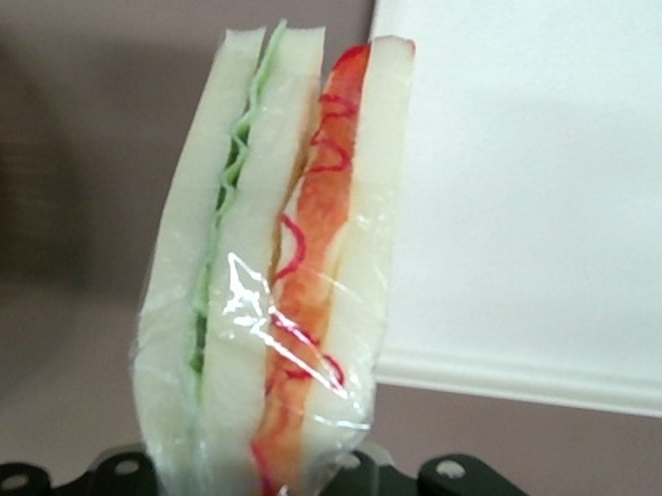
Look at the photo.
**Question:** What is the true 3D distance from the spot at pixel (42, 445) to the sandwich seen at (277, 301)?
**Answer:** Best guess: 38.8 cm.

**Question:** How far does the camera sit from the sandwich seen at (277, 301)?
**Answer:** The sandwich seen at (277, 301) sits about 11.5 cm away.

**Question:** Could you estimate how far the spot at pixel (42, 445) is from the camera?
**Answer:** It's roughly 43.0 cm from the lens.

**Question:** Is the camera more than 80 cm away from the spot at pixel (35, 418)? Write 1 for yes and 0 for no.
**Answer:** 0

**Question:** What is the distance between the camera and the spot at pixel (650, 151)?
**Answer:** 35.0 cm from the camera.

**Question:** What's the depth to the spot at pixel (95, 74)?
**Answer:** The spot at pixel (95, 74) sits about 33.0 cm away.

